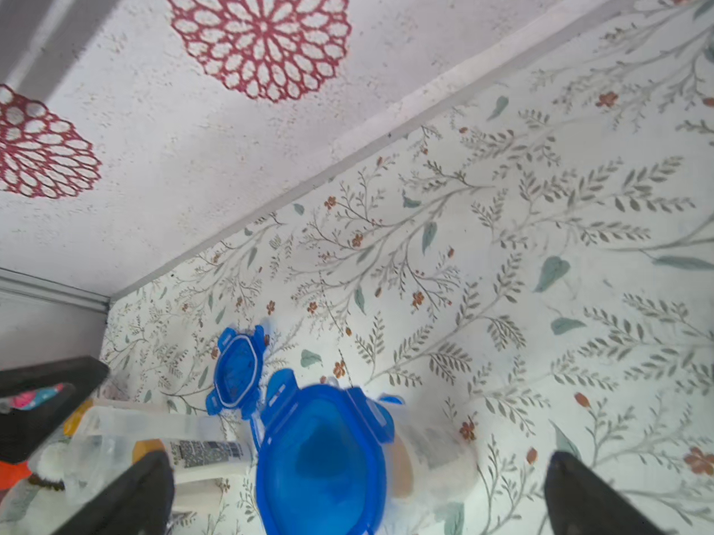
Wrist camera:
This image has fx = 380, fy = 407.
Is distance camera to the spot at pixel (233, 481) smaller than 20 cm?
Nope.

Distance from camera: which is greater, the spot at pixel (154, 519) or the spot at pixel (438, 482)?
The spot at pixel (438, 482).

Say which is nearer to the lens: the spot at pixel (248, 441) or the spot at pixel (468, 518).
Going with the spot at pixel (468, 518).

